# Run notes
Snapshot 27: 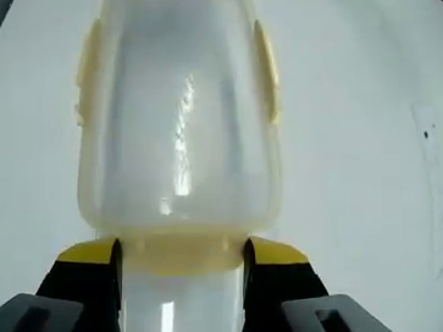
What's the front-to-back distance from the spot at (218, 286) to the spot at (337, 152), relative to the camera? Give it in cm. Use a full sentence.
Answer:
Compared with the spot at (218, 286), the spot at (337, 152) is farther from the lens by 5.2 cm.
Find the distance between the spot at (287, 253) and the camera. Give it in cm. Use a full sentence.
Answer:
The depth of the spot at (287, 253) is 10.1 cm.
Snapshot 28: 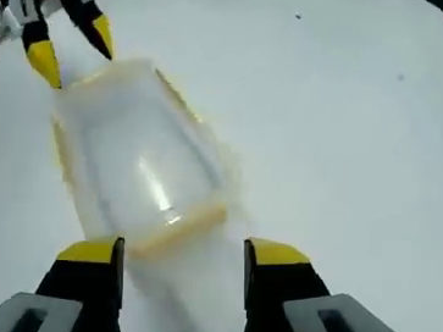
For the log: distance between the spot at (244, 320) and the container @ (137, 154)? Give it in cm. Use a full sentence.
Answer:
The Euclidean distance from the spot at (244, 320) to the container @ (137, 154) measures 19.2 cm.
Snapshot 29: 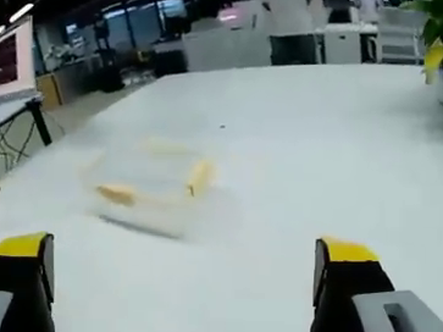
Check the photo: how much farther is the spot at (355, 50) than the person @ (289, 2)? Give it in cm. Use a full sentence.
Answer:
The spot at (355, 50) sits deeper in the scene than the person @ (289, 2), by 35.5 cm.
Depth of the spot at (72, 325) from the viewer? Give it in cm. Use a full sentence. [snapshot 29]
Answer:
The spot at (72, 325) lies at roughly 20.4 cm from the camera.
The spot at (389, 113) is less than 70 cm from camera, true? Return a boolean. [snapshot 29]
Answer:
true
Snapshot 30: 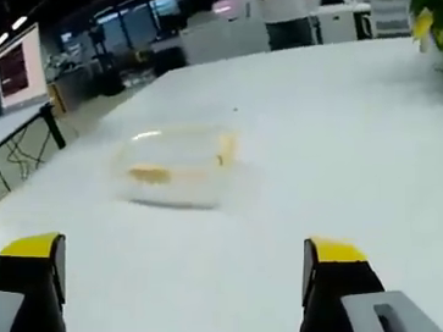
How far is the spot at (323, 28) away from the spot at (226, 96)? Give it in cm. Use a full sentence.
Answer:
Measured point to point, the spot at (323, 28) and the spot at (226, 96) are 244.5 cm apart.
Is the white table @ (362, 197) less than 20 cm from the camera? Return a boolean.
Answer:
false
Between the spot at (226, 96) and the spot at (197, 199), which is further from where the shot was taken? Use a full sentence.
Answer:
Comparing how far the spot at (197, 199) and the spot at (226, 96) are from the camera, the farther is the spot at (226, 96).
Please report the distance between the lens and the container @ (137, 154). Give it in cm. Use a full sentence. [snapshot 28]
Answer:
From the lens, the container @ (137, 154) is about 26.1 cm away.
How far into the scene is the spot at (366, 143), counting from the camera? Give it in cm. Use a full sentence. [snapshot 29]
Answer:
The estimated depth of the spot at (366, 143) from the camera is 42.7 cm.
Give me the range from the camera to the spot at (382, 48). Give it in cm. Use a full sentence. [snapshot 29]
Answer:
The spot at (382, 48) sits 211.5 cm from the camera.
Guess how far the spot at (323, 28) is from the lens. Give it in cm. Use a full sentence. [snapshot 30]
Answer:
Along the camera's viewing axis, the spot at (323, 28) is 242.3 cm out.
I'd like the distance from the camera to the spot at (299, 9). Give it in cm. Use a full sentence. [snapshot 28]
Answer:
Looking through the camera, the spot at (299, 9) is about 42.1 cm away.
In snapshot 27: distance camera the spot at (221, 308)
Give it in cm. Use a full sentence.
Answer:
Judging by eye, the spot at (221, 308) is 19.7 cm from the camera.
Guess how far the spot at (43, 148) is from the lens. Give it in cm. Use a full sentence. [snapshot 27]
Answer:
The spot at (43, 148) has a depth from the camera of 19.1 cm.
